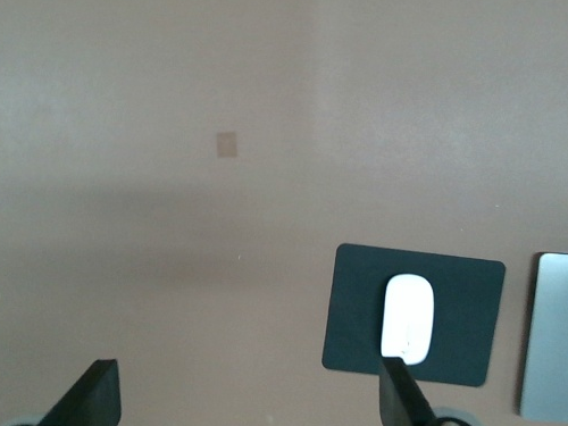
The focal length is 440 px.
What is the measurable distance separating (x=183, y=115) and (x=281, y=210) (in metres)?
0.163

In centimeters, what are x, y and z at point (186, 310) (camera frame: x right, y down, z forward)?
(-12.1, 12.1, 55.0)

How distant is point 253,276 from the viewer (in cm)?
54.3

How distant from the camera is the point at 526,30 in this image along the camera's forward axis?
50.0 cm

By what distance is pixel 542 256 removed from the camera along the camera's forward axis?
1.745 ft

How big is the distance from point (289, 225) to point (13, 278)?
0.353 meters

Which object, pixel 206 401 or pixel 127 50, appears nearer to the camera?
pixel 127 50

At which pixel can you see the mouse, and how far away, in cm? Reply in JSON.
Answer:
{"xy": [408, 317], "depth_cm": 53.8}

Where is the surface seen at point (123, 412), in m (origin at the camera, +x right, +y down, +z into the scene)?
(-0.207, 0.257, 0.569)

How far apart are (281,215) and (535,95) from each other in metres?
0.329

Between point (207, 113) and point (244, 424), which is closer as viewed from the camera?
point (207, 113)

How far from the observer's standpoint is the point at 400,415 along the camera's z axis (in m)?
0.124

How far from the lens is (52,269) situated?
54.6 centimetres

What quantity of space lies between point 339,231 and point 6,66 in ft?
1.459

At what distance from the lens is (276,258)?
1.772 ft

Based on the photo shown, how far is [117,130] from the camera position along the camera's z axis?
521mm

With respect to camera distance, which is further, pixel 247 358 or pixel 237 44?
pixel 247 358

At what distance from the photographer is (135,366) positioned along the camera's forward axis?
561 millimetres
